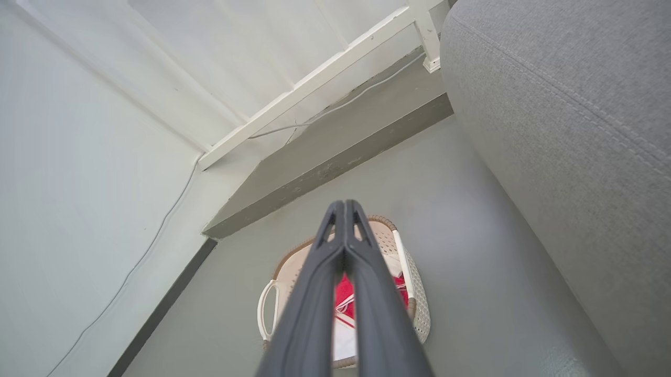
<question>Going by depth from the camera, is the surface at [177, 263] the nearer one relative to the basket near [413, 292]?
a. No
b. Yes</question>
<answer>a</answer>
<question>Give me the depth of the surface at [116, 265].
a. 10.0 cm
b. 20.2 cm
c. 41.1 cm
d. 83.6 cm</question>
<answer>d</answer>
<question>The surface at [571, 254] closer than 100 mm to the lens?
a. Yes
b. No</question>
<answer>b</answer>
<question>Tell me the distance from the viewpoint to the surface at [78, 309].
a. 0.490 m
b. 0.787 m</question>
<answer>b</answer>
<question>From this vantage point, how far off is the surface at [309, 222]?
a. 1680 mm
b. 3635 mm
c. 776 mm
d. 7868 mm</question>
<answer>c</answer>
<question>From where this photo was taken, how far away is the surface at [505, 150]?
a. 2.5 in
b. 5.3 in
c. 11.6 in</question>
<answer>c</answer>
